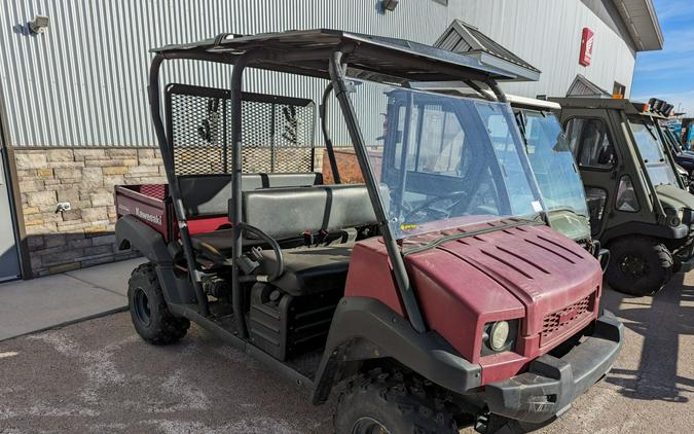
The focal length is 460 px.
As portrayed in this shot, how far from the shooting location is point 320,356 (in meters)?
2.59

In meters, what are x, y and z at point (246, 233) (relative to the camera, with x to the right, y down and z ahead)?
(-0.59, 0.10, 2.71)

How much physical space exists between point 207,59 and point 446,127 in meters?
1.53

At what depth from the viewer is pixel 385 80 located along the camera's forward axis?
9.49ft

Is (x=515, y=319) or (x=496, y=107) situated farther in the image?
(x=496, y=107)

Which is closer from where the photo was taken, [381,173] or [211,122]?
[381,173]

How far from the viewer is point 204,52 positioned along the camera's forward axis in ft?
8.92

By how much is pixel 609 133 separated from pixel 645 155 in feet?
1.84

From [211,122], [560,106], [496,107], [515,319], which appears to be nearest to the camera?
[515,319]

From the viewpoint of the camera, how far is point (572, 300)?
2.01m

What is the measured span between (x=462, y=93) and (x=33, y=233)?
15.4 ft

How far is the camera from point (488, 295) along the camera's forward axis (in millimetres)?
1768

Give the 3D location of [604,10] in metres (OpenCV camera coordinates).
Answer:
(12.15, -9.75, 21.83)

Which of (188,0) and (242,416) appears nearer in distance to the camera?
(242,416)

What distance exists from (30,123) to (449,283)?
16.1ft

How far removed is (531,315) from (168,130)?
102 inches

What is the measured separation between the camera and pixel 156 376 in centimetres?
314

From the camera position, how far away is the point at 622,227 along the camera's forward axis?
505 cm

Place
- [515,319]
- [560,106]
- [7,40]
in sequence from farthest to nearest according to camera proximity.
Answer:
[560,106]
[7,40]
[515,319]

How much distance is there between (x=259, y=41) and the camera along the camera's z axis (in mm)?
2201

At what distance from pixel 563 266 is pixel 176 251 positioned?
245 centimetres

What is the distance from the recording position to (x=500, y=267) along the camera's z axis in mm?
1952

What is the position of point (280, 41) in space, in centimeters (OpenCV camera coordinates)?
(-32, -83, 218)
